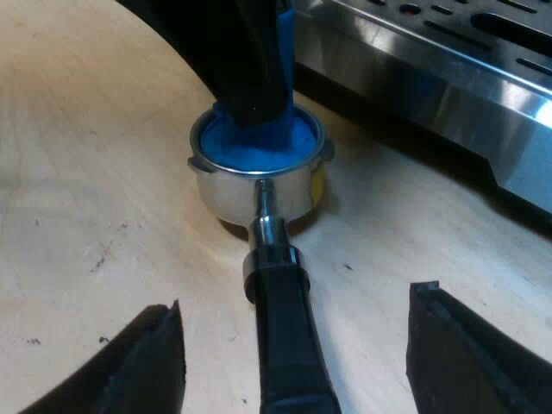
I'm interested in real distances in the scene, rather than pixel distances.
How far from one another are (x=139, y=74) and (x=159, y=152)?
0.074 metres

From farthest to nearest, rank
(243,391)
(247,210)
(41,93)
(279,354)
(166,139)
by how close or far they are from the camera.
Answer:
(41,93) > (166,139) > (247,210) > (243,391) > (279,354)

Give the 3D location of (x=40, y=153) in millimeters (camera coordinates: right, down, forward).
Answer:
(-129, -34, 280)

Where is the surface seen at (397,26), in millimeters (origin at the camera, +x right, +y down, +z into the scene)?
(55, -93, 259)

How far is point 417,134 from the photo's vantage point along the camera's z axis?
26.8 cm

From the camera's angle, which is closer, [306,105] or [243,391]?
[243,391]

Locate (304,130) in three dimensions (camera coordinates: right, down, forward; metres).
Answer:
(0.009, -0.038, 0.232)

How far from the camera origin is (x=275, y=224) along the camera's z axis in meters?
0.216

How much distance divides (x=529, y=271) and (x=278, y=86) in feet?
0.447

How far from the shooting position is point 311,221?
250 millimetres

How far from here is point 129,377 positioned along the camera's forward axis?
0.286 ft

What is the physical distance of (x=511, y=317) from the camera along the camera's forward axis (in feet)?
0.710

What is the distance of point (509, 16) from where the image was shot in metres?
0.265

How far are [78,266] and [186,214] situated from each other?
2.08 inches

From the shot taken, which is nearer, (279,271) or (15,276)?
(279,271)

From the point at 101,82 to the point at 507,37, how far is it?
22.9 cm

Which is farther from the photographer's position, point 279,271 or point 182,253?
point 182,253

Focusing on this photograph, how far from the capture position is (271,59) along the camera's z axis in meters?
0.182

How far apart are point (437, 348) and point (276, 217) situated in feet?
0.414

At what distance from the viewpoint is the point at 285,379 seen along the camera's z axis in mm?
166

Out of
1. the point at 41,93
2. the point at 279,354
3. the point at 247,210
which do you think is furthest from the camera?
the point at 41,93

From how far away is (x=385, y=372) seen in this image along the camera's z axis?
0.201 meters

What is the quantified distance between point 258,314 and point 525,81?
15.1 centimetres
